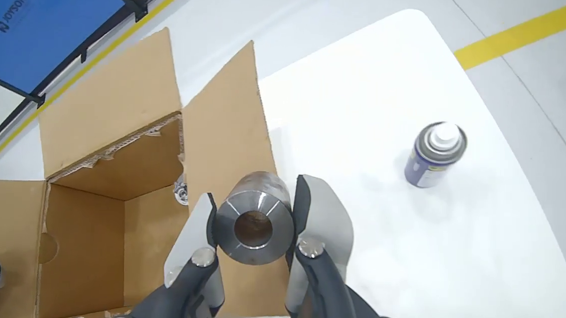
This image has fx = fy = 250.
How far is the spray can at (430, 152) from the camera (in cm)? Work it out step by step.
Actual size ~ 4.0 cm
Opposite edges: (415, 141), (450, 166)
Apparent size = sqrt((450 - 415)**2 + (166 - 141)**2) = 43 px
Depth = focal length * actual size / apparent size = 250 * 4.0 / 43 = 23.3 cm
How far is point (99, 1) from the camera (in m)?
1.804
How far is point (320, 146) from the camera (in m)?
0.385
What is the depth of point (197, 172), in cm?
25.4
